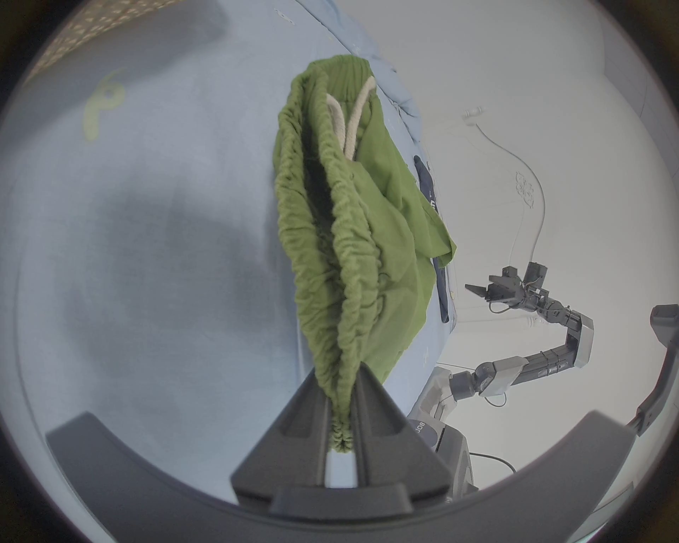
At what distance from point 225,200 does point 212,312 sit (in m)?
0.057

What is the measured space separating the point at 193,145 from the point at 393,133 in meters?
0.564

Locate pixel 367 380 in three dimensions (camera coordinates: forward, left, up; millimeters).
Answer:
(71, -12, -47)

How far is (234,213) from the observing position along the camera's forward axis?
0.086 metres

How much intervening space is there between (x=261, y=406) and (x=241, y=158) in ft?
0.465

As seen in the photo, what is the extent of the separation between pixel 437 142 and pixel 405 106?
54.3 centimetres

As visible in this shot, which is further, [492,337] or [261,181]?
[492,337]

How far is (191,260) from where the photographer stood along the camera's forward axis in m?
0.067

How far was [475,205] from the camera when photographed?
85.8 cm

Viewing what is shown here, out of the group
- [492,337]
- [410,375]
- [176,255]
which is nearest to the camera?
[176,255]

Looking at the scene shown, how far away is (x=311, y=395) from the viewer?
64 millimetres

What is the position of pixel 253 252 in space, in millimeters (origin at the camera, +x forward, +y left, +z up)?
(93, 47, 10)

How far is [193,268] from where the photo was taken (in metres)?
0.067

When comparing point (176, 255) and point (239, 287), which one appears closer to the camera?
point (176, 255)

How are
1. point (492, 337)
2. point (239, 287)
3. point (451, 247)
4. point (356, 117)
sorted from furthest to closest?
point (492, 337), point (451, 247), point (356, 117), point (239, 287)

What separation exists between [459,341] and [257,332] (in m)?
1.068

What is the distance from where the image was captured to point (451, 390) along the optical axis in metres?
0.419

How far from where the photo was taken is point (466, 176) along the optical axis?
893 mm

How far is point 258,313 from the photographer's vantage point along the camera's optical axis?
91mm

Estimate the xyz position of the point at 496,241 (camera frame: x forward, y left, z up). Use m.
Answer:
(0.778, -0.825, 0.154)

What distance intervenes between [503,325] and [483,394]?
54.2cm

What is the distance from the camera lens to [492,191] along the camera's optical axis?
0.797 meters

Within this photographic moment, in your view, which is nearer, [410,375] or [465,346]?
[410,375]
